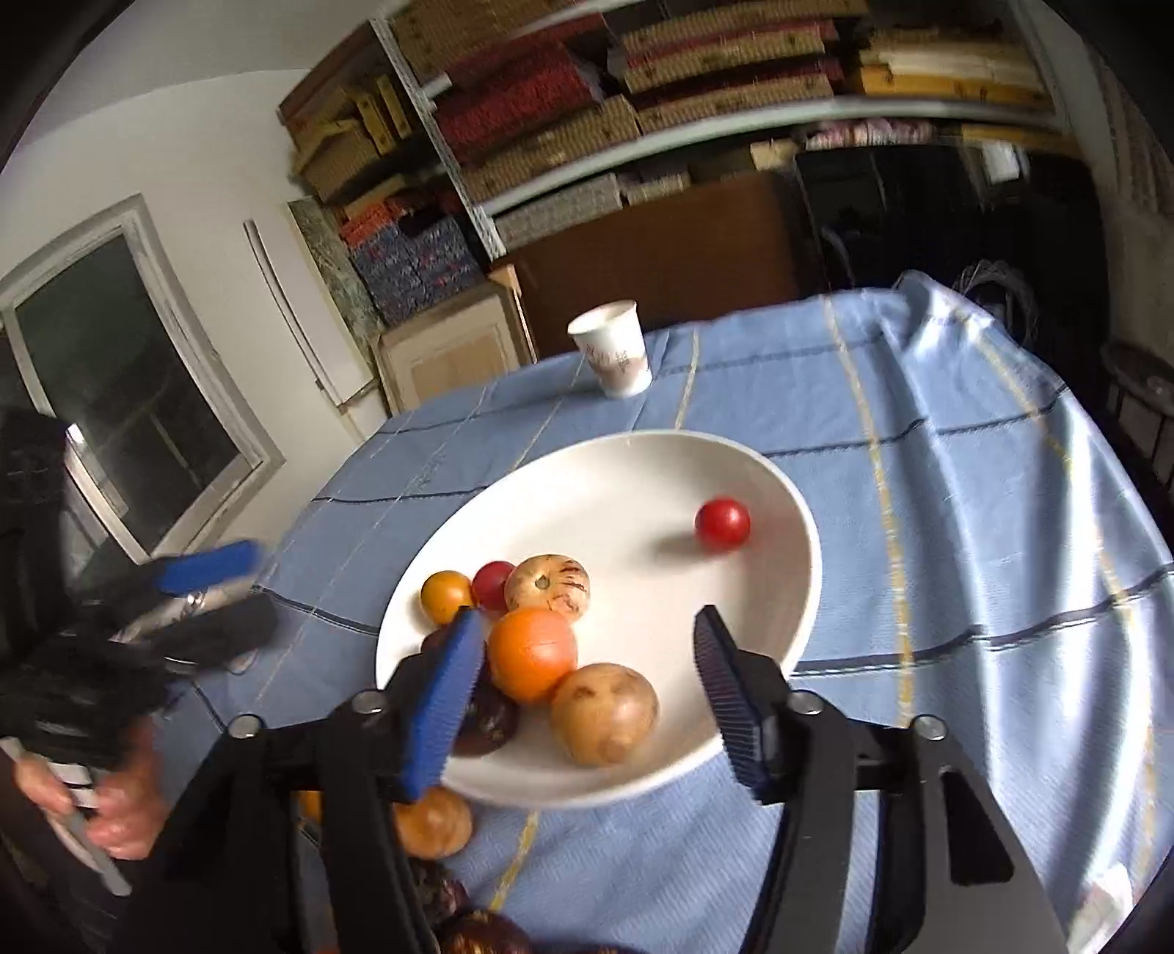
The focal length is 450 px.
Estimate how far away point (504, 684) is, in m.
0.194
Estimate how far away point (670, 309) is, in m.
1.162
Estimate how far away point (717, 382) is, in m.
0.407
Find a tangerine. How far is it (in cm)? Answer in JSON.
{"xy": [532, 643], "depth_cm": 19.0}
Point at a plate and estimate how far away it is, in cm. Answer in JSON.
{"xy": [617, 501], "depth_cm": 31.3}
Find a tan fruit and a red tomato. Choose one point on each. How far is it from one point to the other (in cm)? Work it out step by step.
Tan fruit: at (548, 581), depth: about 23.4 cm
Red tomato: at (723, 521), depth: about 23.7 cm
Difference across the image: about 9.9 cm
Depth difference = 23.7 - 23.4 = 0.3 cm
Distance = sqrt(difference across the image^2 + depth difference^2) = sqrt(9.9^2 + 0.3^2) = 9.9 cm
